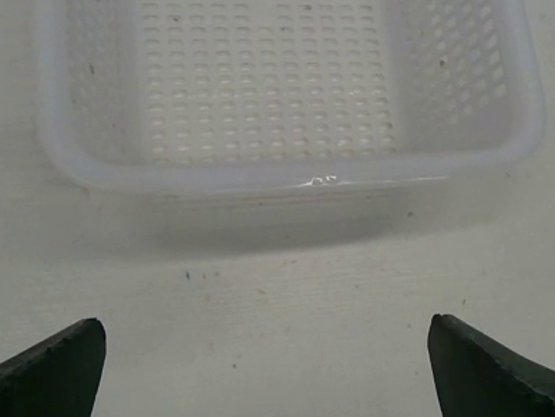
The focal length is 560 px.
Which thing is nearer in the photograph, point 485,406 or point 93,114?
point 485,406

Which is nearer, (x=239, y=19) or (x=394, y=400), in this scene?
(x=394, y=400)

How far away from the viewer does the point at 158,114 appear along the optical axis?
0.372 m

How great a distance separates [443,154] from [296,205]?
11.6 cm

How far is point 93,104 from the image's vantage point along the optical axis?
0.994ft

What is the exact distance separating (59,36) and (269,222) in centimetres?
16.6

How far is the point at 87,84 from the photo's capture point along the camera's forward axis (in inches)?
11.72

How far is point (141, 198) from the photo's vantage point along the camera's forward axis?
0.358 meters

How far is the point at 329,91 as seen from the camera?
0.397 m

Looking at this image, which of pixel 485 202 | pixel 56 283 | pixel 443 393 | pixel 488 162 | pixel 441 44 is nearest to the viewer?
pixel 443 393

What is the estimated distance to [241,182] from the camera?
0.870ft

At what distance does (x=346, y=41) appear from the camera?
0.410 meters

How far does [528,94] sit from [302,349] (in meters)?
0.201

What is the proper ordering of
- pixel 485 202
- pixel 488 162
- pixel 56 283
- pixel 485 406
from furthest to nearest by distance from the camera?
pixel 485 202 > pixel 56 283 > pixel 488 162 > pixel 485 406

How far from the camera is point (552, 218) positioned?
0.402 meters

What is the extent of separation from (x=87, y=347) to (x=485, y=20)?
299 mm

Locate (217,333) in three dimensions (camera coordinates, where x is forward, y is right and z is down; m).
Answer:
(0.343, -0.037, 0.078)

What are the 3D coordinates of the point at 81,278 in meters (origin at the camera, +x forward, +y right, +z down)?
(0.339, -0.119, 0.043)

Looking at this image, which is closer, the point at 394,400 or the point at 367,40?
the point at 394,400

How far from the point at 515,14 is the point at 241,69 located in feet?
0.587

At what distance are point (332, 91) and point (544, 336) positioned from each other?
228mm

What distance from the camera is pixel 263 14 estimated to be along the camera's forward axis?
405 millimetres

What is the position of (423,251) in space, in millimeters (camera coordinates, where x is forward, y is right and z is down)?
(379, 101, 30)
